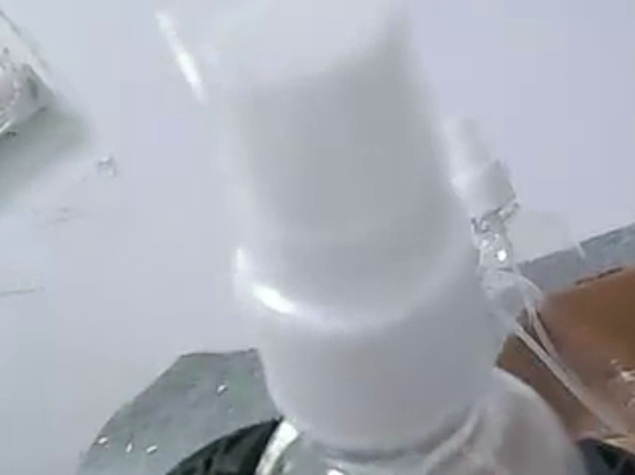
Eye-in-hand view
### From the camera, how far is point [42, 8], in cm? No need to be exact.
About 60 centimetres.

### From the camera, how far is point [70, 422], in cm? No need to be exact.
About 88 centimetres.

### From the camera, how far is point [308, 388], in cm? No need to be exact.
About 9 centimetres.

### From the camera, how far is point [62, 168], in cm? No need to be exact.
About 67 centimetres.

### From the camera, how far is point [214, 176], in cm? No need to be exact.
About 62 centimetres.

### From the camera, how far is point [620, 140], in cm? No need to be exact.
About 47 centimetres.

